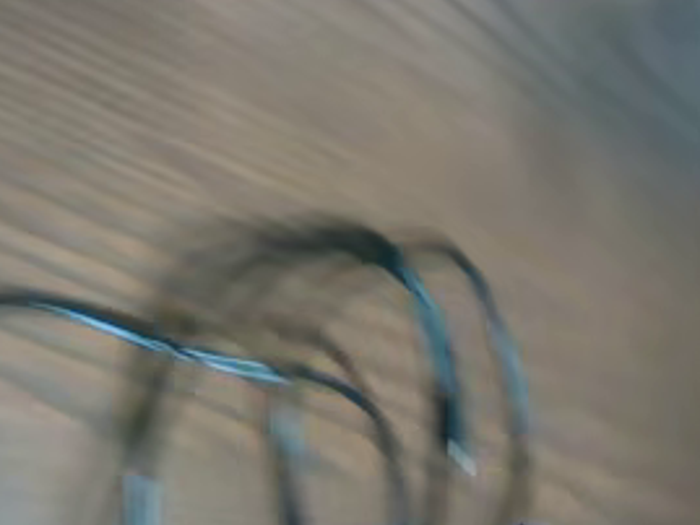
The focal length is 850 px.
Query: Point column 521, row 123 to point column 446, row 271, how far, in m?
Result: 0.086 meters or so.
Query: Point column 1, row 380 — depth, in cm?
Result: Looks like 26.4 centimeters.
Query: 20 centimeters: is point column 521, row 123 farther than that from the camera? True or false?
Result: True.
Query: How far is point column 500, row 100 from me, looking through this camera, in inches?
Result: Maybe 16.4 inches.
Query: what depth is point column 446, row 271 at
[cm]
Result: Estimated at 39.3 centimeters.
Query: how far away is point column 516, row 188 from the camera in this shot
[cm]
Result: That's 42.3 centimeters.
